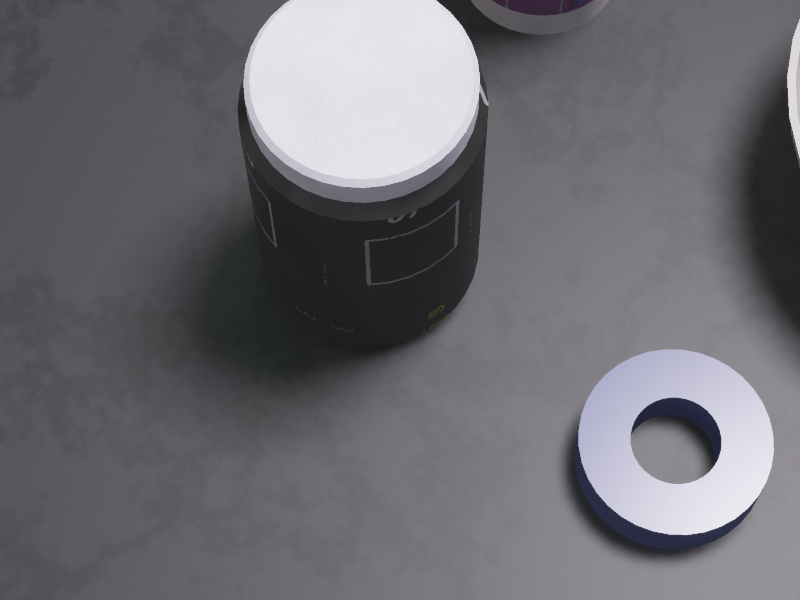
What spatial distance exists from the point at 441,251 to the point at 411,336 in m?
0.065

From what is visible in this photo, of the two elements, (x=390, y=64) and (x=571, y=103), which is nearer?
(x=390, y=64)

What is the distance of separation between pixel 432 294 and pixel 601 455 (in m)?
0.082

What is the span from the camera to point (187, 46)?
82.4 cm

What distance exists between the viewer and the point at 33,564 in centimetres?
74.7

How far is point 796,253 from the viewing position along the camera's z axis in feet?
2.591

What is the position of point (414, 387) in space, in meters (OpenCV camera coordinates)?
(0.005, 0.032, 0.771)

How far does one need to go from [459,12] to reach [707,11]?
0.097 m

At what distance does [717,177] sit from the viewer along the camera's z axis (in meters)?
0.802

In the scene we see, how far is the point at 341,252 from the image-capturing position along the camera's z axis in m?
0.692

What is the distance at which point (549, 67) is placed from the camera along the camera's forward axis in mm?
820

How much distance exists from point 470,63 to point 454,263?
9.2cm

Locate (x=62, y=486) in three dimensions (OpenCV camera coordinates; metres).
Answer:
(-0.121, 0.067, 0.758)

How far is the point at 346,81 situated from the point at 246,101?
0.032 metres

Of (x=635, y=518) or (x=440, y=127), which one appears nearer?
(x=440, y=127)

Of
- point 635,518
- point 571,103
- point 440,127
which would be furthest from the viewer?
point 571,103

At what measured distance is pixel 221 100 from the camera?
816 mm

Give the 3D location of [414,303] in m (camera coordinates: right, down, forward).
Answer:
(0.005, 0.001, 0.741)

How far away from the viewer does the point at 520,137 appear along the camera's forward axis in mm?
809

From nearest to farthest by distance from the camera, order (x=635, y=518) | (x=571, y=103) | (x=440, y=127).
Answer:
1. (x=440, y=127)
2. (x=635, y=518)
3. (x=571, y=103)

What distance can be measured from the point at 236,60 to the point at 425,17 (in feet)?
0.546

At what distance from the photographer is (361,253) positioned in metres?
0.691
